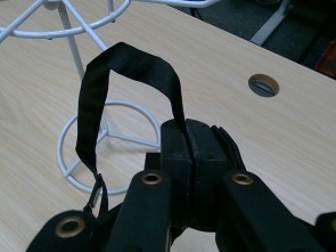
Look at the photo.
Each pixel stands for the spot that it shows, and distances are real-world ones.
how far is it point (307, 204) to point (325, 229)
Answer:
Roughly 0.283 m in a straight line.
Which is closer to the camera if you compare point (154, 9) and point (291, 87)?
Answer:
It looks like point (291, 87) is nearer.
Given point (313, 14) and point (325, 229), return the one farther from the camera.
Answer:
My answer is point (313, 14).
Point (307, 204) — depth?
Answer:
About 0.299 m.
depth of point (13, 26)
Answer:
It's about 0.147 m away.
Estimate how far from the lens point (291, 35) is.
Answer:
Its depth is about 1.458 m.
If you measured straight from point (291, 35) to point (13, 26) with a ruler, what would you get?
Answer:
About 1.615 m, straight-line.
